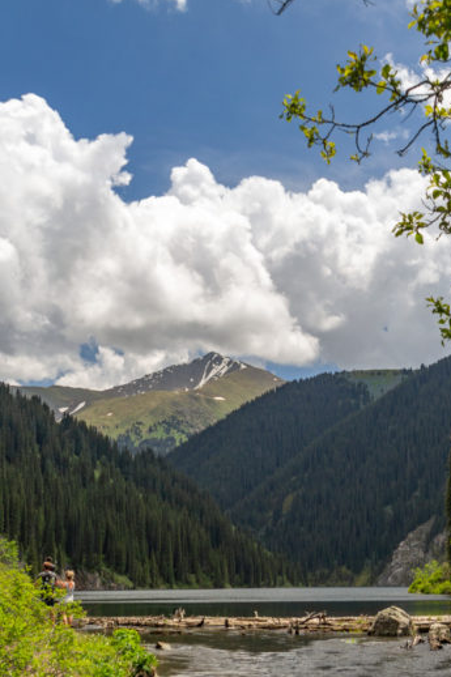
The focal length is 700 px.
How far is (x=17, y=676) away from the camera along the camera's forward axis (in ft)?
39.5

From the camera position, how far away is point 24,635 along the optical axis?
12658 millimetres

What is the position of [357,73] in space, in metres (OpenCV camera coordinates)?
(0.89, -1.73, 4.76)

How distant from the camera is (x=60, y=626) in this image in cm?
1439

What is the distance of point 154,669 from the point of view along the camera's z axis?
28.1 metres

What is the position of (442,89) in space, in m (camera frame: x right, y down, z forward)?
(1.50, -1.69, 4.85)

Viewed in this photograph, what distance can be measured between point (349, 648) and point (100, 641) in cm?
2518

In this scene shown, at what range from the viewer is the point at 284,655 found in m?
35.2

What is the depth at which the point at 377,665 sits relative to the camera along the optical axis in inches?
1166

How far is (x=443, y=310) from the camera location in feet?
16.4

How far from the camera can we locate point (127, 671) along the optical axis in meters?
24.3

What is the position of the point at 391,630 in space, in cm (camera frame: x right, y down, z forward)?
(1098, 1934, 4390)

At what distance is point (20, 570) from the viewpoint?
15.4 metres
